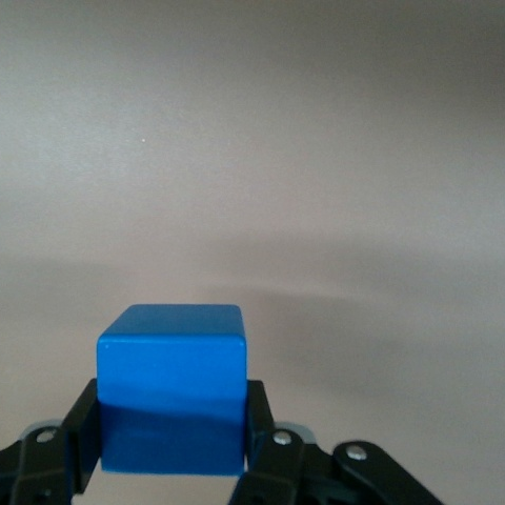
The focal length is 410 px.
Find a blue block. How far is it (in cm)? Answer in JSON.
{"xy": [172, 360], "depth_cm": 13.5}
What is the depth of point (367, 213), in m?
0.299
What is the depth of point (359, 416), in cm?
32.2
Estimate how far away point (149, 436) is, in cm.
13.7
